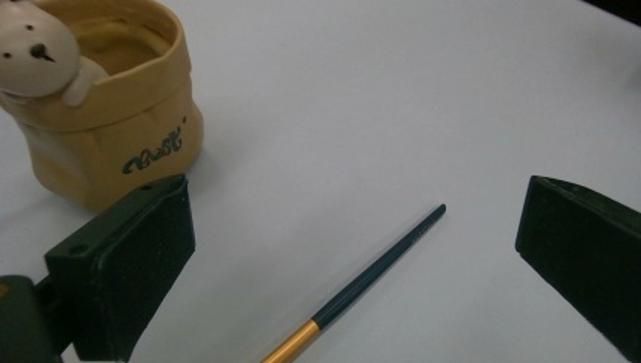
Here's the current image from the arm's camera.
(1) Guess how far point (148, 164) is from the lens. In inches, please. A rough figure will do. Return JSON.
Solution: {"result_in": 6}
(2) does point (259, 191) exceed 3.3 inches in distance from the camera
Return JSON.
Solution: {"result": true}
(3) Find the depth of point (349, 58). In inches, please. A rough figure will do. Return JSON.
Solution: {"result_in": 11}
